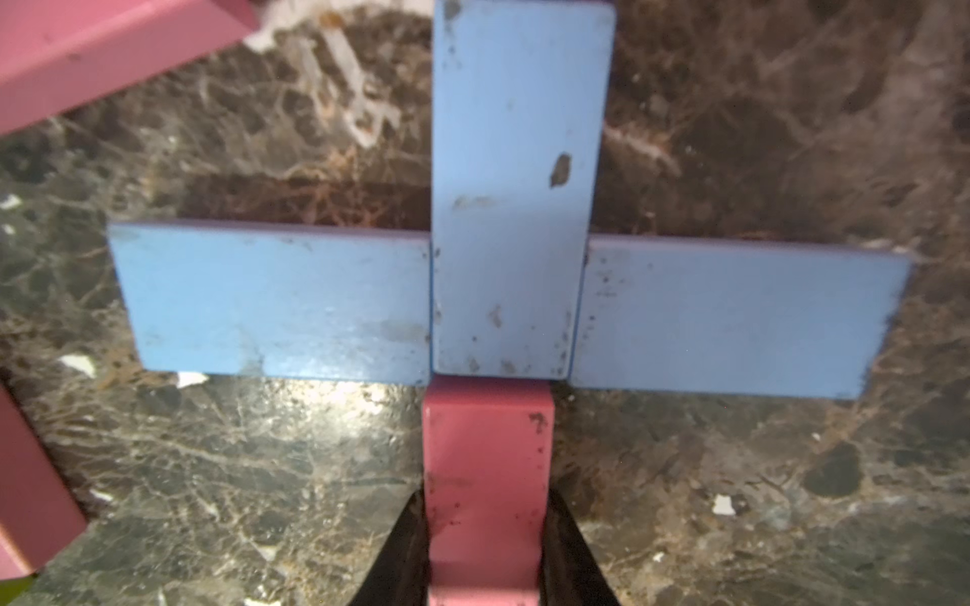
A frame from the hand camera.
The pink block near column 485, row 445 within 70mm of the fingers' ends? yes
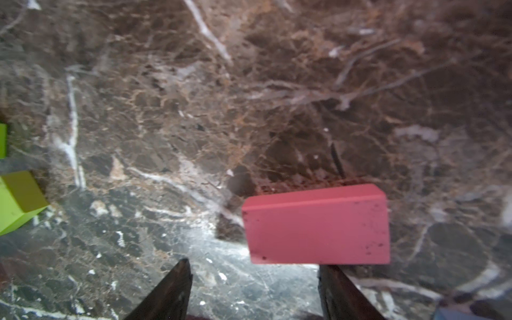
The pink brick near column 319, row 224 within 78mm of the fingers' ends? yes
